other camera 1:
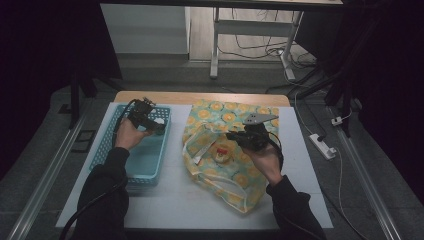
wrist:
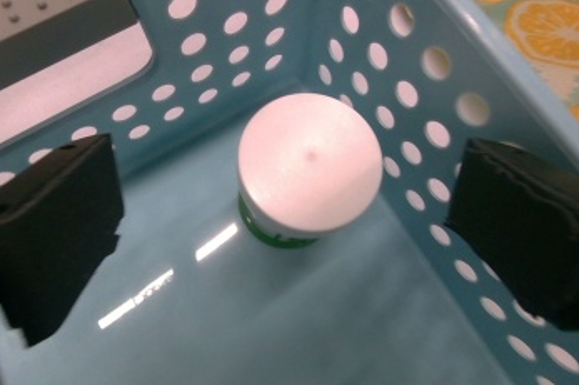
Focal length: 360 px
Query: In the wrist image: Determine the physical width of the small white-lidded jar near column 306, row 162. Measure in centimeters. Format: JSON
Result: {"result_cm": 4.0}
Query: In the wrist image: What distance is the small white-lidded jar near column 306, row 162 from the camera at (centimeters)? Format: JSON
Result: {"result_cm": 10.0}
